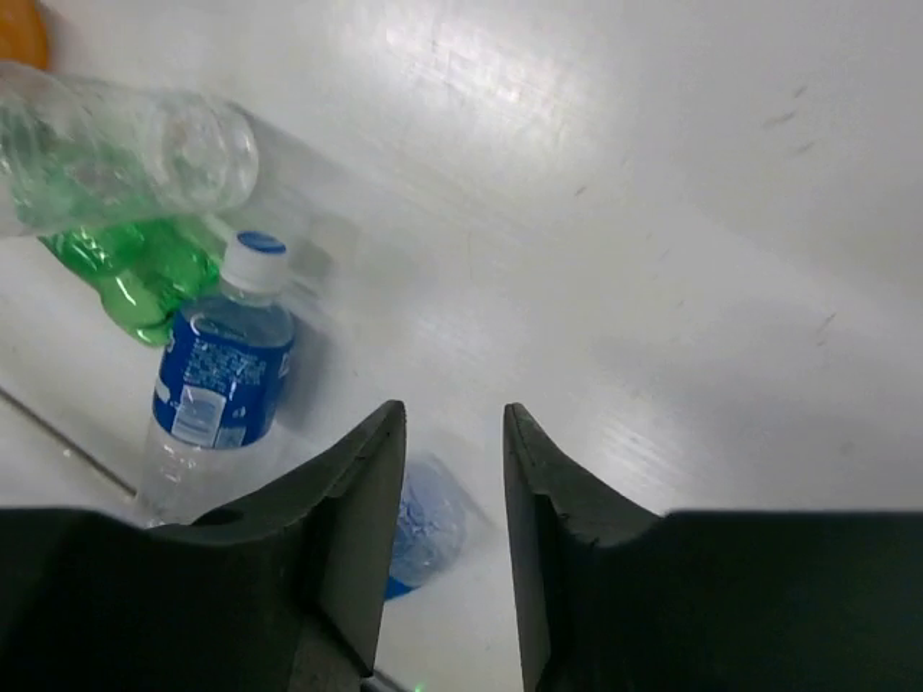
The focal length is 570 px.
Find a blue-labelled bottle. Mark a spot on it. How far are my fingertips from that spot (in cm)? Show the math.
Where the fingertips would meet: at (452, 414), depth ≈ 14.9 cm
Blue-labelled bottle: at (219, 382), depth ≈ 29.1 cm
Forward = object depth - fingertip depth = 29.1 - 14.9 = 14.2 cm
Right of the fingertips ≈ -12.5 cm
Down from the fingertips ≈ 0.2 cm
Total distance = sqrt(forward^2 + right^2 + down^2) = sqrt(14.2^2 + (-12.5)^2 + 0.2^2) = 18.9 cm
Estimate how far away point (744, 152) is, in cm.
22.6
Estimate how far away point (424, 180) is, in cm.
27.8
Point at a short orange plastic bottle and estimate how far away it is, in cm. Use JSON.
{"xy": [31, 39], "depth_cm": 33.0}
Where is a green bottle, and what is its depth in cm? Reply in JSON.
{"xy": [146, 267], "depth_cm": 29.8}
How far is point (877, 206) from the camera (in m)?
0.215
